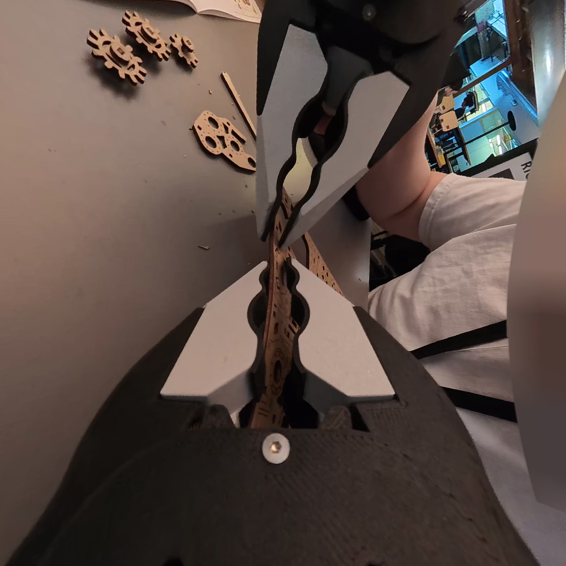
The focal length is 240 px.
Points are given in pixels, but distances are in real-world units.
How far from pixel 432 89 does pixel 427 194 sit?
0.896 ft

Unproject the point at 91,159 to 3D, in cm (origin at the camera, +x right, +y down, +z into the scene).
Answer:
(-10.2, -6.5, 12.6)

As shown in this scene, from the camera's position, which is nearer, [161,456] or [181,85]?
[161,456]

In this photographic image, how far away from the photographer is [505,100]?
4.761 meters

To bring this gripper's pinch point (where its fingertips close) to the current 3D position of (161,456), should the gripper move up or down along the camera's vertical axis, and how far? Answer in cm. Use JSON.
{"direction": "down", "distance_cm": 5.0}

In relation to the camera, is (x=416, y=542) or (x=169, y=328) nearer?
(x=416, y=542)

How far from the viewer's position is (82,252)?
0.114 meters

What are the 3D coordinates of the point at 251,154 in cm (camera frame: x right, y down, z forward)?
(-3.0, -12.5, 23.0)

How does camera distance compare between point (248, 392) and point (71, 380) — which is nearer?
point (248, 392)

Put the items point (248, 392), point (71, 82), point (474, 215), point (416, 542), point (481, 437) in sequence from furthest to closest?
point (474, 215) → point (481, 437) → point (71, 82) → point (248, 392) → point (416, 542)

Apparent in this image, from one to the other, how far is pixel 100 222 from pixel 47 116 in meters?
0.055

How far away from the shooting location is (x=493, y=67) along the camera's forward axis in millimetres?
4623

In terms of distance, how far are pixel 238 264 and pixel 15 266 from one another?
0.381 ft

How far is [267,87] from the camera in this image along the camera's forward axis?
11.9 cm

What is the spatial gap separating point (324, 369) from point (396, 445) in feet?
0.080

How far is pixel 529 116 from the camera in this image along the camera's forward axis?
462.7 centimetres

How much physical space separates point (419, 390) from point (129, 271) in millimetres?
139

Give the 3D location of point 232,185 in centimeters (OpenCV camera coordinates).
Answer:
(-4.3, -8.2, 20.0)

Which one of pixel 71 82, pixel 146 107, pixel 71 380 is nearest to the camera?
pixel 71 380

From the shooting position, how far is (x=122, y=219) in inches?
5.13

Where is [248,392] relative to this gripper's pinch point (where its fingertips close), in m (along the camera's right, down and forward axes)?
(-0.010, 0.048, -0.081)

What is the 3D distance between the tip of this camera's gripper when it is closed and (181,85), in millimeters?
163

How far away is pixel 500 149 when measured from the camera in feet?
15.613

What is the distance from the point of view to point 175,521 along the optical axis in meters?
0.041

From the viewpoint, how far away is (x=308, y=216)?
13.6 cm

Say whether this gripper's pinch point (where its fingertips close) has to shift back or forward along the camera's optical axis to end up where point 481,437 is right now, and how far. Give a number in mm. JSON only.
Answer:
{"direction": "forward", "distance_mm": 59}

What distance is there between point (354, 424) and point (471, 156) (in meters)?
6.577
